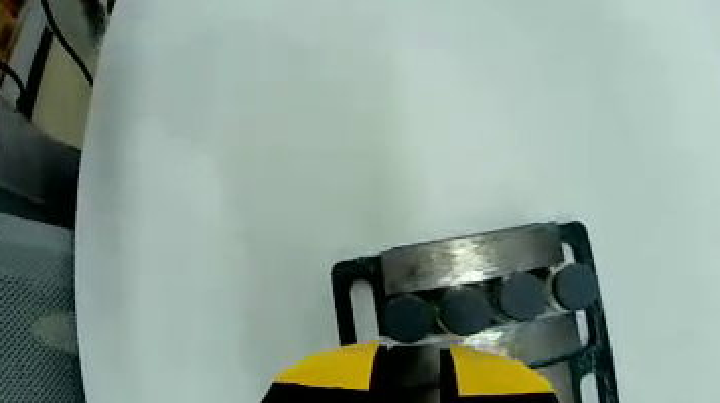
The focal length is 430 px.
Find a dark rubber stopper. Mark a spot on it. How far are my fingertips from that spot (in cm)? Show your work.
Where the fingertips would meet: at (417, 336), depth ≈ 12.5 cm
Dark rubber stopper: at (406, 314), depth ≈ 15.3 cm
Forward = object depth − fingertip depth = 15.3 − 12.5 = 2.8 cm
Right of the fingertips ≈ -0.3 cm
Down from the fingertips ≈ 0.4 cm
Distance = √(forward² + right² + down²) = √(2.8² + (-0.3)² + 0.4²) = 2.8 cm
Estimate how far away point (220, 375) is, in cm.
19.7
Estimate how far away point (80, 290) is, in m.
0.212
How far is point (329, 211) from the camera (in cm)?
23.1
